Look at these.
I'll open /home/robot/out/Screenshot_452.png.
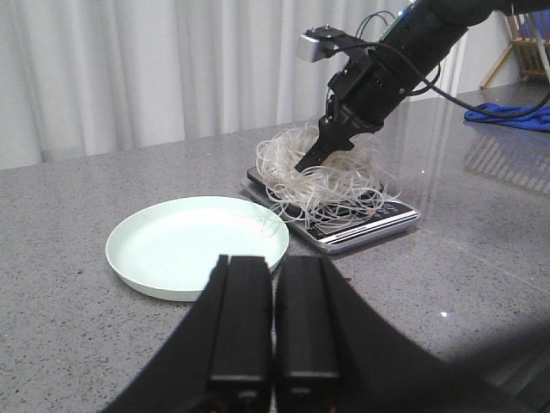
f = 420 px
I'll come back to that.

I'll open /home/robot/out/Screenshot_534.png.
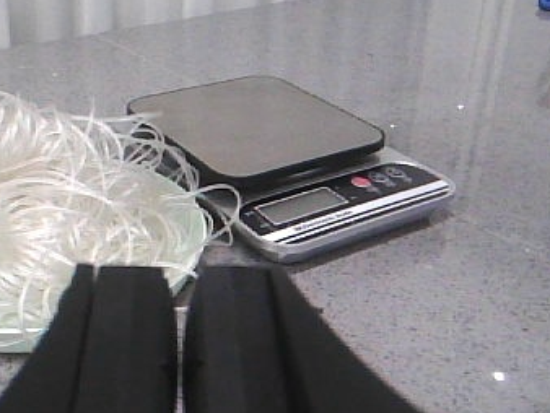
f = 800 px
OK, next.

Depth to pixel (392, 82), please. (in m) 0.747 m
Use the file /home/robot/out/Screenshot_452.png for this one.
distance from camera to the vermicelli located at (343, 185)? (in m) 0.487 m
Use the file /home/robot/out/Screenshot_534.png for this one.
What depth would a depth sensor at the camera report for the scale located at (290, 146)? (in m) 0.510 m
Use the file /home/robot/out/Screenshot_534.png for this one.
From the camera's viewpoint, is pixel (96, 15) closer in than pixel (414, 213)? No
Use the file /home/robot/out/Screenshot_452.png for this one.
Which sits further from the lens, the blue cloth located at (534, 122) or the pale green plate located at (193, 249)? The blue cloth
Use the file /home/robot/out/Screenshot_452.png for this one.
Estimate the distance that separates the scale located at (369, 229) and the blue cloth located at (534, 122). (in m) 0.674 m
